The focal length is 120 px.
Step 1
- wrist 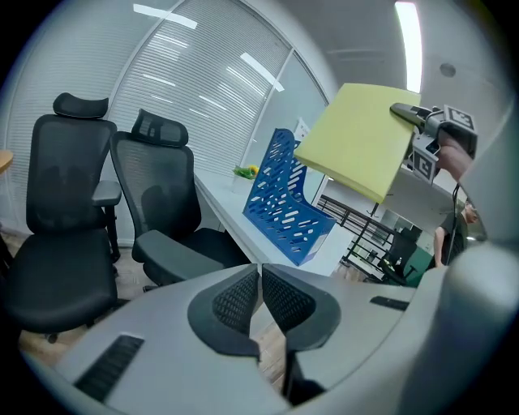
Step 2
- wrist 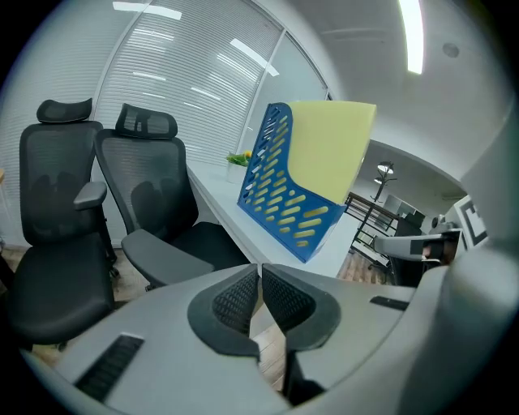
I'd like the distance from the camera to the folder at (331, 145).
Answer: about 184 mm
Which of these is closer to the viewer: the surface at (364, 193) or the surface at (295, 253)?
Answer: the surface at (295, 253)
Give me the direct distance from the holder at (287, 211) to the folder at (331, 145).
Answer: about 145 mm
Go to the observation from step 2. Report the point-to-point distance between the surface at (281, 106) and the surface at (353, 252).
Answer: about 2597 mm
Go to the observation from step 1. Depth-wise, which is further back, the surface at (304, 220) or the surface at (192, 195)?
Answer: the surface at (192, 195)
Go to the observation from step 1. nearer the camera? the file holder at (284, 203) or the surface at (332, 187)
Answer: the file holder at (284, 203)
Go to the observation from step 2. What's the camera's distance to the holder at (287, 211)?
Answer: about 231 mm
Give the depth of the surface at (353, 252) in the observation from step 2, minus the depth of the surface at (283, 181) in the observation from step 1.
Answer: 1561 mm
